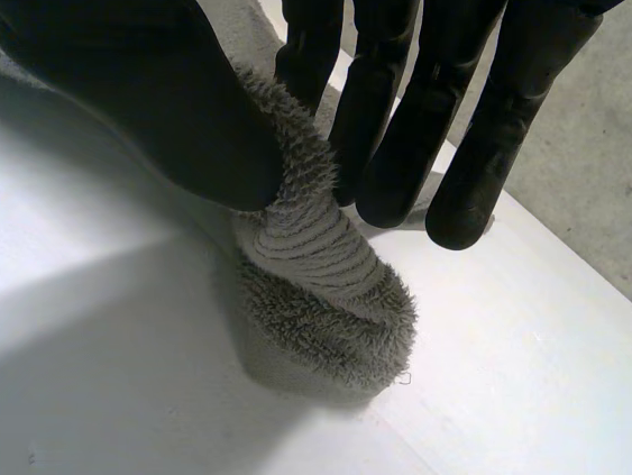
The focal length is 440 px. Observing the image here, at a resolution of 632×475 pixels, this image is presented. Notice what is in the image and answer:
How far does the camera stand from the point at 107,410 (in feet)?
0.40

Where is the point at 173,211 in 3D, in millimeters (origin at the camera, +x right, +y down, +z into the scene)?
(-61, -11, 189)

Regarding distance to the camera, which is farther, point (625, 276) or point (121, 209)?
point (625, 276)

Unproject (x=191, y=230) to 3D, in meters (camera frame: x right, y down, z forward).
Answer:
(-0.052, -0.003, 0.187)

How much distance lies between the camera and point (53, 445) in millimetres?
109

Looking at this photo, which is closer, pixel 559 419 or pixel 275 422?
pixel 275 422

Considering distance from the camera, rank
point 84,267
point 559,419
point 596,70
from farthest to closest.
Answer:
1. point 596,70
2. point 559,419
3. point 84,267

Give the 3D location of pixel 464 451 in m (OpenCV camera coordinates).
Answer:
(0.065, 0.094, 0.192)

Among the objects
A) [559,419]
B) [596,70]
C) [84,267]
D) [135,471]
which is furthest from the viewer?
[596,70]

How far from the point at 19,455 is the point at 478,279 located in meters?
0.30

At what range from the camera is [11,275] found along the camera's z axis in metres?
0.13

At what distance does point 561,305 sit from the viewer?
0.40 meters

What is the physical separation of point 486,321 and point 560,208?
41.0 centimetres

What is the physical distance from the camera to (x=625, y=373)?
376 millimetres

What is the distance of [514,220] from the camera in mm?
538

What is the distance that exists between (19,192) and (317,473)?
139 mm

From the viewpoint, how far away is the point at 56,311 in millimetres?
132

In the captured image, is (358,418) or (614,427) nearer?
(358,418)

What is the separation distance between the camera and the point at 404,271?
0.28 meters

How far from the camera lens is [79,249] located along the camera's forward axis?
0.15 metres

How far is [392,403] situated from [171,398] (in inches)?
3.77

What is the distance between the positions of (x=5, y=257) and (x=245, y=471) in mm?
97

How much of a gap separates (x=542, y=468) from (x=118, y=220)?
0.23 meters
